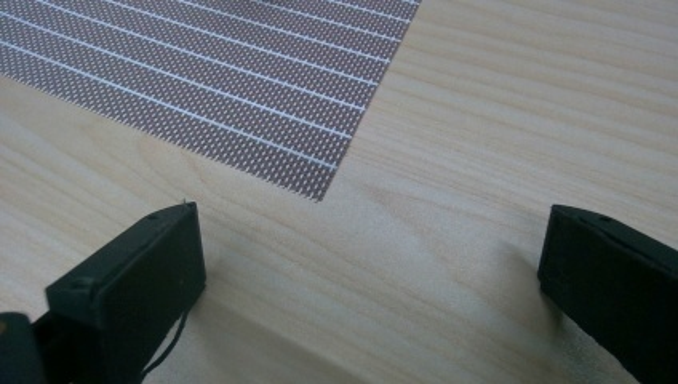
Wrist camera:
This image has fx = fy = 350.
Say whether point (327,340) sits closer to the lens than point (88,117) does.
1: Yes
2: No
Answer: 1
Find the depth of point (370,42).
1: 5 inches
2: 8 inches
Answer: 1
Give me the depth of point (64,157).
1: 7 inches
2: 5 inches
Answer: 2
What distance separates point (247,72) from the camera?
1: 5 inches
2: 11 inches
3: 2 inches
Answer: 1
